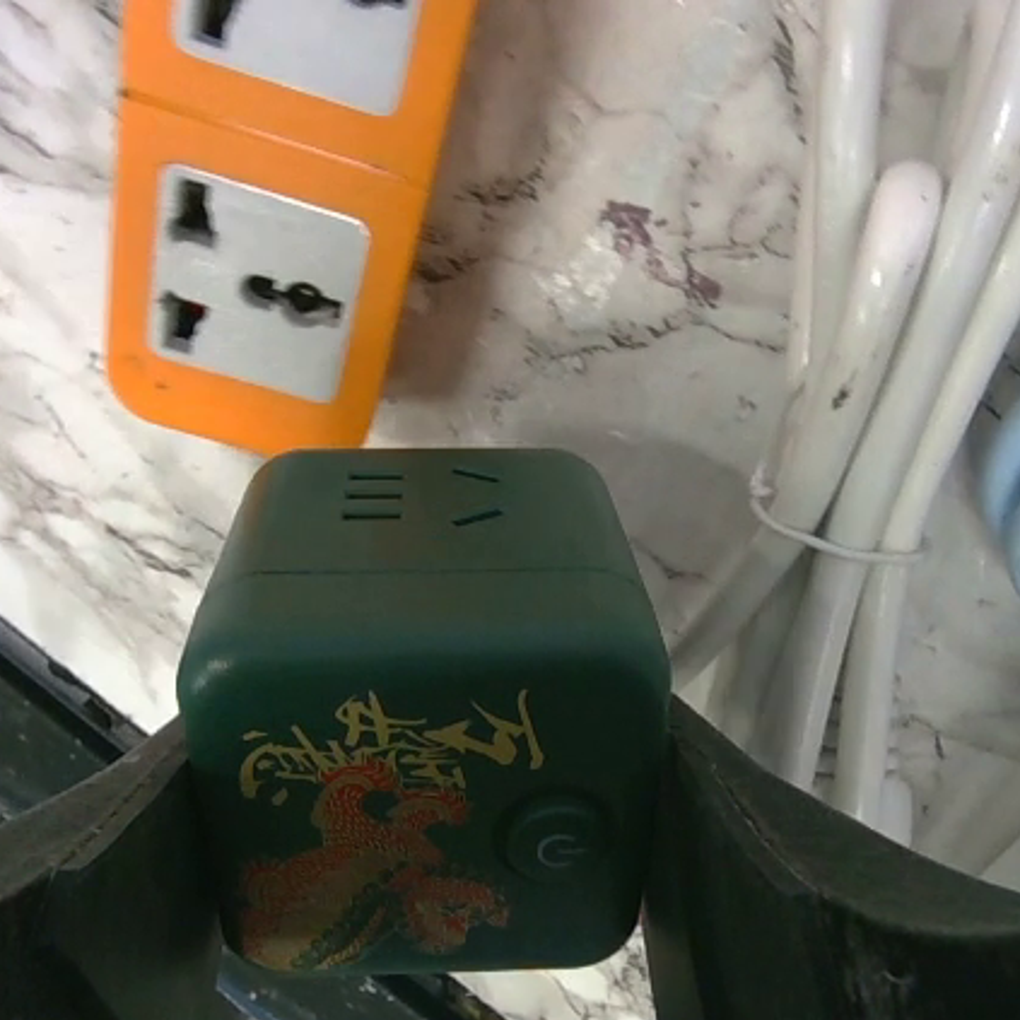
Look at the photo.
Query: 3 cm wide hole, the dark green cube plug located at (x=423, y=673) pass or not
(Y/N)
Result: N.
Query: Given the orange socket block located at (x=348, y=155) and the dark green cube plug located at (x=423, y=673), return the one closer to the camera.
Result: The dark green cube plug.
